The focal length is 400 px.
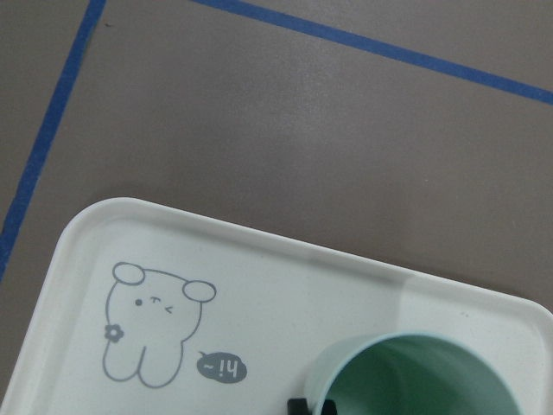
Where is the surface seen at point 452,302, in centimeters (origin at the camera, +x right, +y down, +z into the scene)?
(10.8, 5.9, 24.5)

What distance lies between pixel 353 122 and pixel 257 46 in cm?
8.1

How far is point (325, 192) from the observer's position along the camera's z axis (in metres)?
0.253

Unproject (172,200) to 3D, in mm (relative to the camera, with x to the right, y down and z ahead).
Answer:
(-63, -3, 241)

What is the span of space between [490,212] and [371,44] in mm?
138

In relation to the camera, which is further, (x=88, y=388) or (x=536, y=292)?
(x=536, y=292)

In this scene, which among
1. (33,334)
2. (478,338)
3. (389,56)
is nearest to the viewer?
(33,334)

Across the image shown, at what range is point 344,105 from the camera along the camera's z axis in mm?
264

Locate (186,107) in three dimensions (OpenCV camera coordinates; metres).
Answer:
(-0.057, -0.062, 0.251)

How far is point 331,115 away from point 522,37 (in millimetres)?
158

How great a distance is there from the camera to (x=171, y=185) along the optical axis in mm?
243

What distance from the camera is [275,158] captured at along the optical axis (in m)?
0.253

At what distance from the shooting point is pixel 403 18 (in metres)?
0.279

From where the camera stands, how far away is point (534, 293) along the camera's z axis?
0.258 metres

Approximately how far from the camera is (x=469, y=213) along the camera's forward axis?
26.1 centimetres

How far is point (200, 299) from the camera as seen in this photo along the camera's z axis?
0.231 m

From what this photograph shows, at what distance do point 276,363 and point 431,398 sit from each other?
0.274 feet

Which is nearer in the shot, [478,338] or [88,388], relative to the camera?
[88,388]

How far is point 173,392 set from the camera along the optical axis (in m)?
0.222

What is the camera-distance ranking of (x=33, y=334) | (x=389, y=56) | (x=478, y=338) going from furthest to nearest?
1. (x=389, y=56)
2. (x=478, y=338)
3. (x=33, y=334)

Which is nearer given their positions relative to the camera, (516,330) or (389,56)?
(516,330)

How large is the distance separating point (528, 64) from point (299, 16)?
0.168 m

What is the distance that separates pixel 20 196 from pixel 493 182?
297 millimetres
